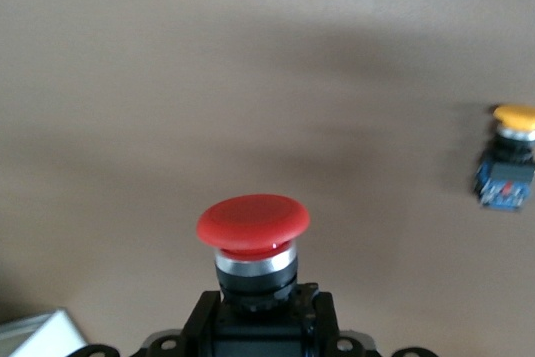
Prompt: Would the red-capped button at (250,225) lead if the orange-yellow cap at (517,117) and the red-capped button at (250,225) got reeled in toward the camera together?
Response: Yes

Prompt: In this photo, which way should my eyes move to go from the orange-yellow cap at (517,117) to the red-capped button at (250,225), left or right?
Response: Left

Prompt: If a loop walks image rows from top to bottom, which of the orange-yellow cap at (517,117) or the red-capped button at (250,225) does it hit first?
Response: The orange-yellow cap

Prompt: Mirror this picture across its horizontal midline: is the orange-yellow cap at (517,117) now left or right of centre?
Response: Right

